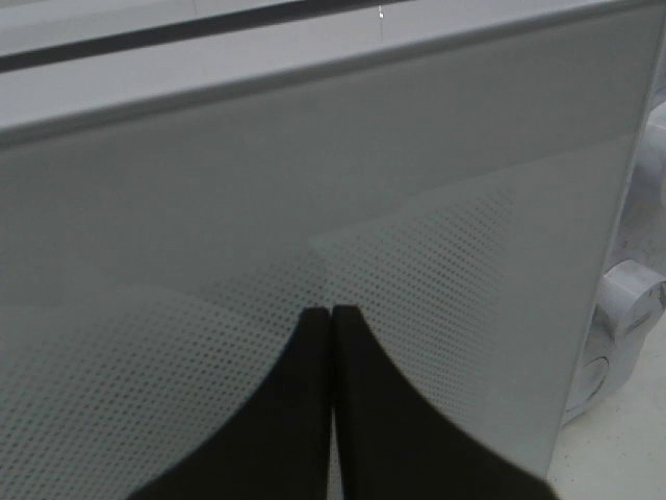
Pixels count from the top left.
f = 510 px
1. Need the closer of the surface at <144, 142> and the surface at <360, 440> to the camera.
surface at <360, 440>
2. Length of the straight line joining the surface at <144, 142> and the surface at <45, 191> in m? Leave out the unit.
0.018
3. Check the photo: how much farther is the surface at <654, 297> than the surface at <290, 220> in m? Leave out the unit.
0.119
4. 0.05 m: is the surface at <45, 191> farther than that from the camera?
Yes
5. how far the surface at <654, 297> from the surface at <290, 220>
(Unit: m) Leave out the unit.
0.195
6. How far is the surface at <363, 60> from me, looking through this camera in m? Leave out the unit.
0.101
